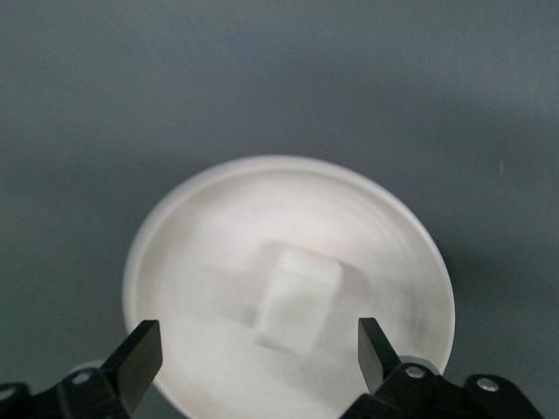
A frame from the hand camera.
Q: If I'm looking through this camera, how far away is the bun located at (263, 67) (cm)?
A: The camera can't see the bun from here.
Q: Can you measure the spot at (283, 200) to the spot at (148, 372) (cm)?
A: 11.6 centimetres
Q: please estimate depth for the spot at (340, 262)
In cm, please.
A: 21.6 centimetres
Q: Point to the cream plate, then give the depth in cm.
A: (219, 219), 21.7 centimetres
